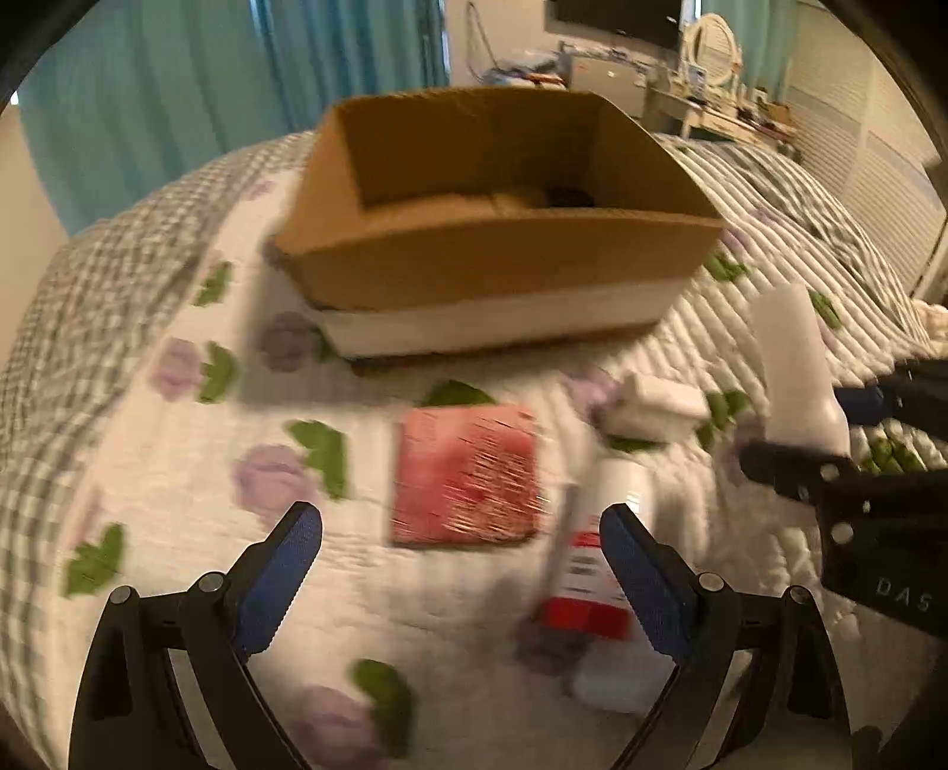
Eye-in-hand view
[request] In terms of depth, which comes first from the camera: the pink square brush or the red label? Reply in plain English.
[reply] In the depth comparison of the pink square brush and the red label, the closer one is the red label.
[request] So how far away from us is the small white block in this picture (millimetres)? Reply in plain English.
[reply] The distance between the lens and the small white block is 167 millimetres.
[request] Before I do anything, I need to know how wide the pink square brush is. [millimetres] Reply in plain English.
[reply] The span of the pink square brush from edge to edge is 67 millimetres.
